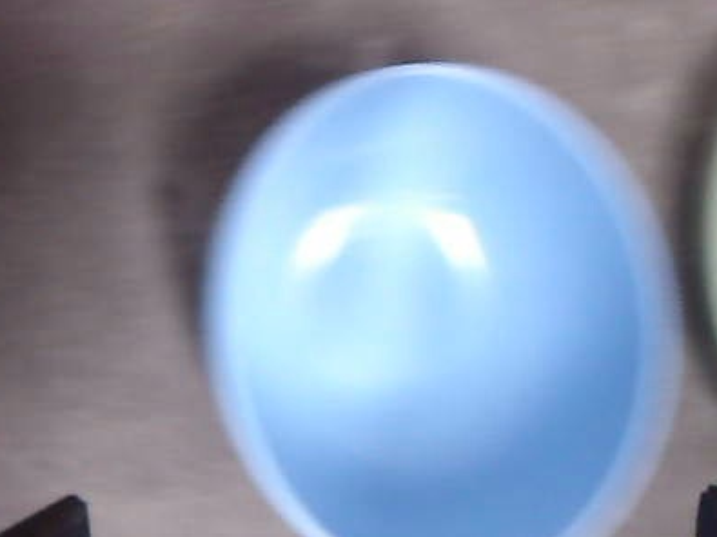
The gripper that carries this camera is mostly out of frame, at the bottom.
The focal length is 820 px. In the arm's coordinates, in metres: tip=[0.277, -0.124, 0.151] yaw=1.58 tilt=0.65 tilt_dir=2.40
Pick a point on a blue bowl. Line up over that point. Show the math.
Blue bowl: pixel (441, 314)
Where the gripper would land: (197, 461)
Offset right in the picture ≈ 0.075 m
Offset up in the picture ≈ 0.044 m
Picture right, in the arm's axes = (cos(yaw), sin(yaw)) = (cos(1.58), sin(1.58)) = (-0.009, 1.000)
Picture up, in the arm's axes = (-sin(yaw), cos(yaw)) = (-1.000, -0.009)
Move = offset right × picture right + offset up × picture up = 0.075 × (-0.009, 1.000) + 0.044 × (-1.000, -0.009) = (-0.045, 0.075) m
Goal = tip + move = (0.277, -0.124) + (-0.045, 0.075) = (0.232, -0.049) m
Length of the move = √((-0.045)² + 0.075²) = 0.087 m
Lined up to begin with (within 0.02 m)? 0.087 ≥ 0.02, so no
